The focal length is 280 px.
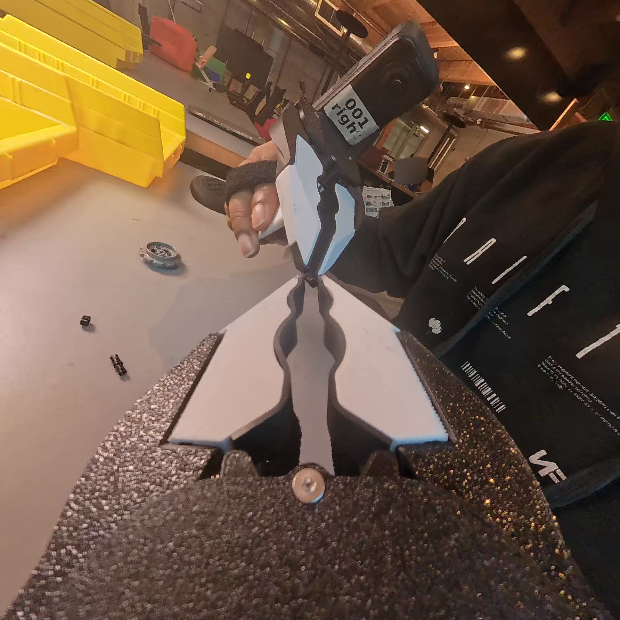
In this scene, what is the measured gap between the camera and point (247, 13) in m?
4.31

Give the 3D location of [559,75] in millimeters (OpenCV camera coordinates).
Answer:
(3208, -2996, 3501)

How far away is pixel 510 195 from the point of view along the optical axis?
0.29 metres

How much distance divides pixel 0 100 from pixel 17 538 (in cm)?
44.5

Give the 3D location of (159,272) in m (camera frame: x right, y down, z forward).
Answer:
(-0.156, -0.039, 0.297)

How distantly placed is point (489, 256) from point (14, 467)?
368mm

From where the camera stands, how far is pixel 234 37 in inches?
146.71

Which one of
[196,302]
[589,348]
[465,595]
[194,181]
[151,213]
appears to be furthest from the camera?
[194,181]

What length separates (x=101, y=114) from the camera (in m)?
0.35

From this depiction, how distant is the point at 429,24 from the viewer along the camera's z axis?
4353 mm

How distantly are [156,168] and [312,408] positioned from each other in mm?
399

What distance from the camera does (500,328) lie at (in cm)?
24.5

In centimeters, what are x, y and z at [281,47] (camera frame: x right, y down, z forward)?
(-46.6, -437.3, 466.6)

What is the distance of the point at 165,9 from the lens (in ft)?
12.15

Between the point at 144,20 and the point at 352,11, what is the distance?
3301 millimetres

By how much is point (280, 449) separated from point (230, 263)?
248 mm

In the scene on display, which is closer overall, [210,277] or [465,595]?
[465,595]

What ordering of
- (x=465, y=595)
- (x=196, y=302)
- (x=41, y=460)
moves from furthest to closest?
(x=196, y=302), (x=41, y=460), (x=465, y=595)

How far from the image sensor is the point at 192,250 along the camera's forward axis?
35.5cm

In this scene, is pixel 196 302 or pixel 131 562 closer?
pixel 131 562

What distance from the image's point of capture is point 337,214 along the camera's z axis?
0.597 feet

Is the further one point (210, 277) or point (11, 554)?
point (210, 277)

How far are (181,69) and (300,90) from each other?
2.91m
